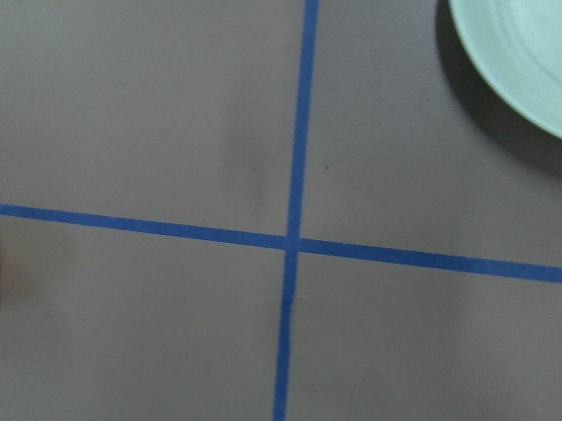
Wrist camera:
The estimated distance from the surface at <32, 356> to the surface at <14, 333> is 2.7cm.
The estimated distance from the surface at <501, 330> to the surface at <512, 16> is 20.3cm.
The estimated distance from the surface at <332, 340> to the surface at <411, 41> is 21.7cm.
